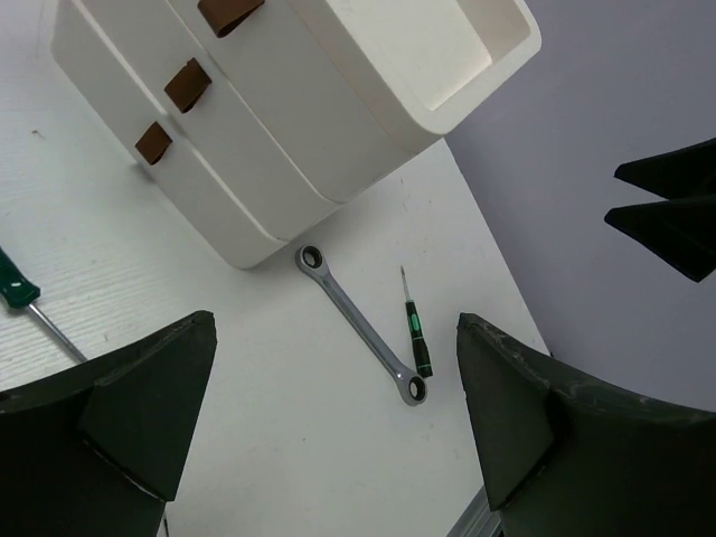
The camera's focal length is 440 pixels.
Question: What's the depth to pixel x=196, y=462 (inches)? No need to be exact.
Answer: 14 in

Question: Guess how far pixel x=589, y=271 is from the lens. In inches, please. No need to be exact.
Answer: 29 in

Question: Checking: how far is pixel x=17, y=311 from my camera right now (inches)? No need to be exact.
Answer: 12 in

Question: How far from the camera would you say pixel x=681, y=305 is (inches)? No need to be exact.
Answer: 26 in

